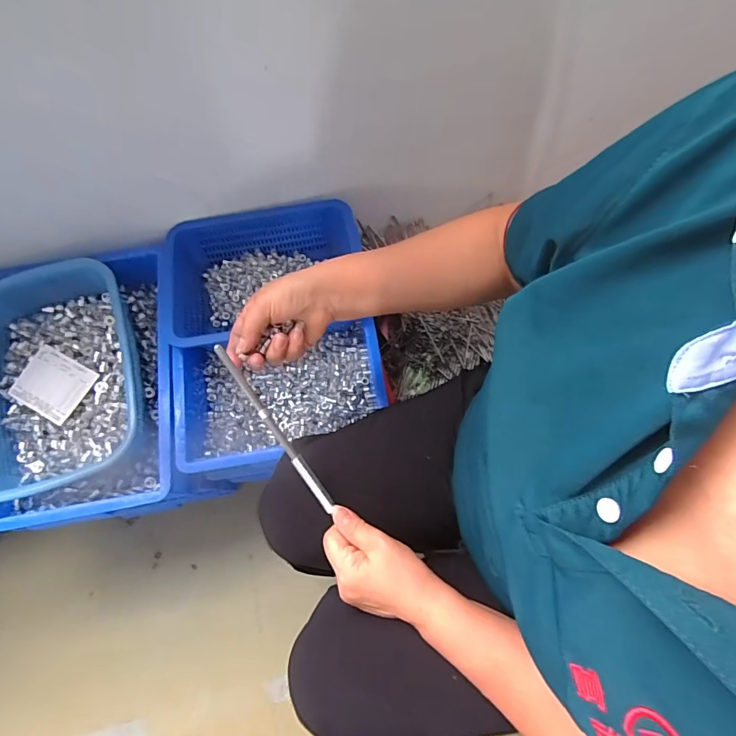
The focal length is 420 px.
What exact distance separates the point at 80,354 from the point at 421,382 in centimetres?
58.1

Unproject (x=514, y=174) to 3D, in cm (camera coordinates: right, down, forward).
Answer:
(27.4, -36.2, 78.6)

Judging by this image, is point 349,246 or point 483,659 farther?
point 349,246

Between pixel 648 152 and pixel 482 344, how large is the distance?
616mm

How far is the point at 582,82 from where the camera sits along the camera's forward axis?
0.650 meters

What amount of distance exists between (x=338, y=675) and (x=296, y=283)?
379 mm

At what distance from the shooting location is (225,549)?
84.3 cm

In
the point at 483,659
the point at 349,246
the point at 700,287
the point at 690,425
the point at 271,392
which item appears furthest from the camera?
the point at 349,246

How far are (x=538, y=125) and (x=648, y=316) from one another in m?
0.659

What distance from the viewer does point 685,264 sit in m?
0.182

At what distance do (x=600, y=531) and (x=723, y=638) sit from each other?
2.70 inches

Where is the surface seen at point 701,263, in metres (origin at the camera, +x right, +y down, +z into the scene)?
(0.141, -0.044, 0.177)

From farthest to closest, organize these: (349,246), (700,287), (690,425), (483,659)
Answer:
(349,246) > (483,659) > (700,287) > (690,425)

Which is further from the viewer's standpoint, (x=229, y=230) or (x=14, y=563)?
(x=14, y=563)

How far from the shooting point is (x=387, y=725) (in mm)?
375

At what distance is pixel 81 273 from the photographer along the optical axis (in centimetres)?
67.0

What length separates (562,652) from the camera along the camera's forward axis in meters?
0.223

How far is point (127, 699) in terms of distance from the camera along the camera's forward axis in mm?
757

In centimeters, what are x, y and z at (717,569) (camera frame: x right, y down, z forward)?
(13.6, 7.8, 16.3)

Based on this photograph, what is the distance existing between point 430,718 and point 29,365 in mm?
721

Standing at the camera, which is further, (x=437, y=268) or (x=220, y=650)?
(x=220, y=650)

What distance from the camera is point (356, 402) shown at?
0.667 meters

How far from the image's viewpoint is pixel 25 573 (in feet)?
2.739
